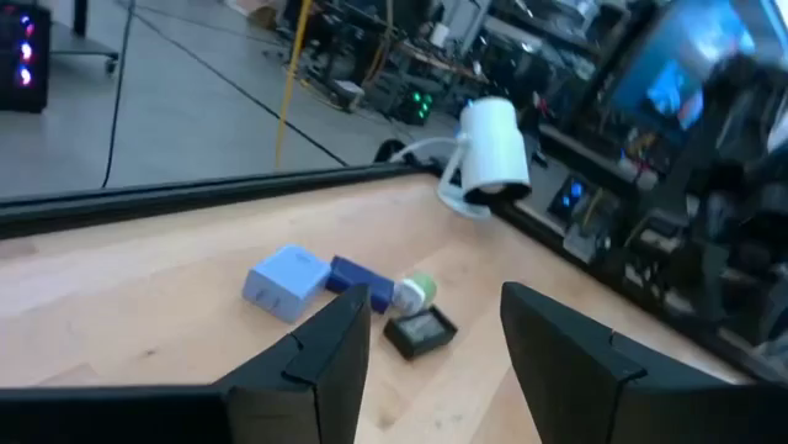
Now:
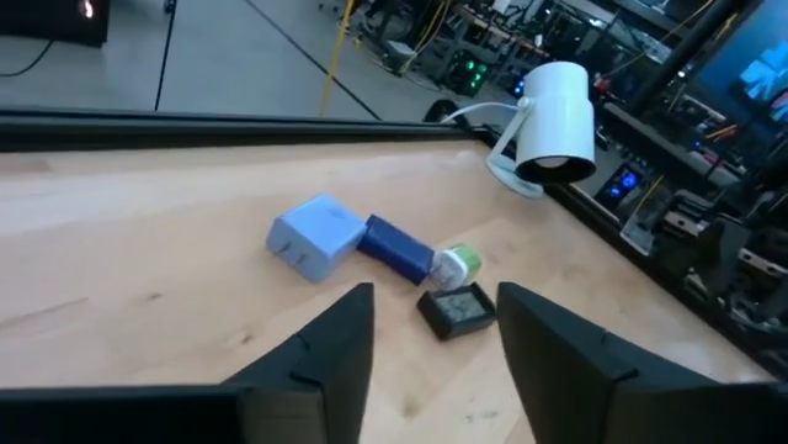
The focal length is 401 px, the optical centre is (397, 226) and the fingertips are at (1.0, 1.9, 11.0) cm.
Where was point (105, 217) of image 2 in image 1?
[93, 289]
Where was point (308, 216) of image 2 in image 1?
[278, 264]
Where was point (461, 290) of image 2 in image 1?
[421, 313]
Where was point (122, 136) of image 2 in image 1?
[99, 213]
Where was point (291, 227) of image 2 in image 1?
[264, 276]
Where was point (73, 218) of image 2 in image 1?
[64, 293]
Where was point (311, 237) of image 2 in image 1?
[283, 283]
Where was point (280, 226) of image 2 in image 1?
[253, 276]
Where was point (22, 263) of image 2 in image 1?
[25, 338]
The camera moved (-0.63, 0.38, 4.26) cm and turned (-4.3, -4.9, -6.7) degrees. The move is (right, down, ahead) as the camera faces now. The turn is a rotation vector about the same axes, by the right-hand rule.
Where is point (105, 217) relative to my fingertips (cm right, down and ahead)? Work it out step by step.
Match in image 1: (93, 289)
Lens distortion: small
Corrected for the turn = (93, 289) rotated by (4.3, 4.9, 6.7) degrees = (142, 224)
Disparity in x = 142 - 105 = 37 px
Pixels from centre = 142 - 397 = -255 px
Depth = (focal length · move right - pixels from centre · move ahead) / disparity = (401 · (-0.63) - (-255) · 4.26) / 37 = (-252.63 - (-1086.3)) / 37 = 833.67 / 37 = 22.5 cm
Right of the camera ≈ -16.6 cm
Down from the camera ≈ -0.5 cm
Offset = (right, down, depth) - fingertips = (-16.6, -0.5, 22.5) - (1.0, 1.9, 11.0) = (-17.6, -2.4, 11.5) cm
Between the fingers? no
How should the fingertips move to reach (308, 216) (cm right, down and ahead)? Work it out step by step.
Match in image 1: (278, 264)
Lens distortion: small
Corrected for the turn = (278, 264) rotated by (4.3, 4.9, 6.7) degrees = (313, 222)
Disparity in y = 222 - 216 = 6 px, too small to triangulate
Estimated depth ≈ 27.3 cm
Right of the camera = (x - centre x) · depth / focal length = (308 - 397) · 27.3 / 401 = -6.1 cm
Down from the camera = (y - centre y) · depth / focal length = (216 - 226) · 27.3 / 401 = -0.7 cm
Offset = (right, down, depth) - fingertips = (-6.1, -0.7, 27.3) - (1.0, 1.9, 11.0) = (-7.1, -2.6, 16.3) cm
Between the fingers? no
